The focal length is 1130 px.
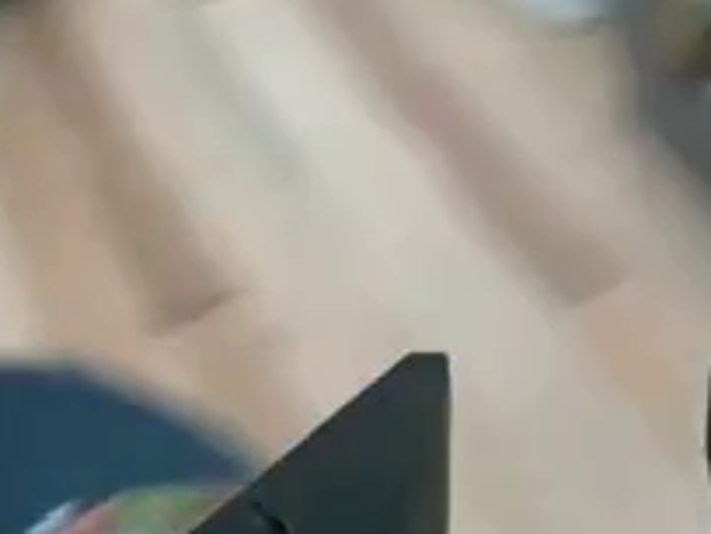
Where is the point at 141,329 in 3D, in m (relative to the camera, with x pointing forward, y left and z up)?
(0.465, 0.083, -0.024)

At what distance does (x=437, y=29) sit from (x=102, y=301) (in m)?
0.199

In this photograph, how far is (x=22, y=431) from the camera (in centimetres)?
44.5

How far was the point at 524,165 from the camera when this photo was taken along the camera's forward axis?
0.471 metres

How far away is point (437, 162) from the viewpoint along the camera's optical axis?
48.4cm

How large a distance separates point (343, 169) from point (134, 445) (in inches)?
5.79

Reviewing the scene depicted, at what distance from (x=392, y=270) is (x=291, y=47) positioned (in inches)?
6.09

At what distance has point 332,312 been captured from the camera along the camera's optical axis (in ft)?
1.467

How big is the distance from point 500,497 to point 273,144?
20.5cm

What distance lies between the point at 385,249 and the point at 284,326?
0.168 ft

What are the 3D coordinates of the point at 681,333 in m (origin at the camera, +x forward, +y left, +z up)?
(0.404, -0.119, -0.024)

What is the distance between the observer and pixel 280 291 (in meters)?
0.460

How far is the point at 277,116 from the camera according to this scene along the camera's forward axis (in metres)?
0.526

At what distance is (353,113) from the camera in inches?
20.24

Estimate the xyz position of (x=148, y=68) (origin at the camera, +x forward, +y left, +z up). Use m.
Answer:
(0.569, 0.100, 0.099)

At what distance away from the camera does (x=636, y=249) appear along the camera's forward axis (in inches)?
17.00

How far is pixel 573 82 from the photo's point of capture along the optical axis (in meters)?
0.495

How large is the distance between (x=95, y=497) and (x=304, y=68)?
0.227 meters
